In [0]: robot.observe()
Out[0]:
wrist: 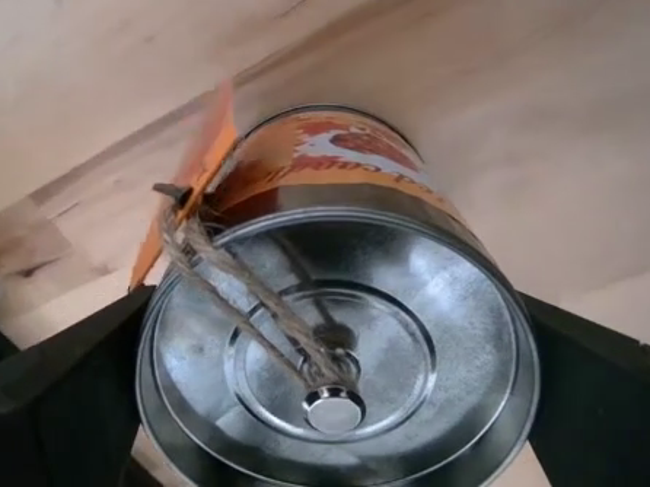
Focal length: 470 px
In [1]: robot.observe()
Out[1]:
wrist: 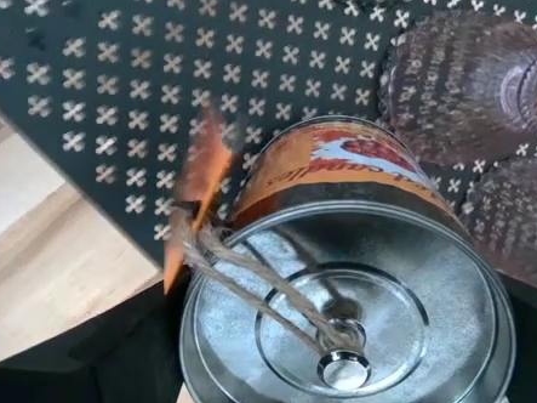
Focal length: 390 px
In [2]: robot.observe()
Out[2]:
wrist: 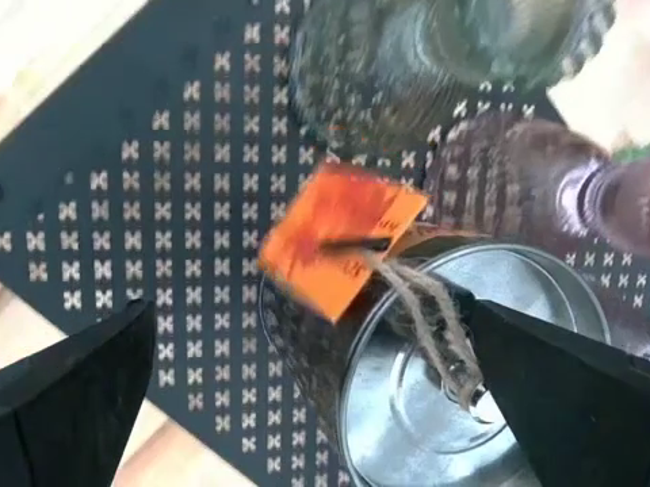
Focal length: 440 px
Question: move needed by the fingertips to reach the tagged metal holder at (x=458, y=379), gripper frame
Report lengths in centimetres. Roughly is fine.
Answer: right: 3 cm, then down: 1 cm, then back: 1 cm

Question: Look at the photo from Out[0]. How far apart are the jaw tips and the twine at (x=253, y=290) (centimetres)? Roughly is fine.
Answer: 3 cm

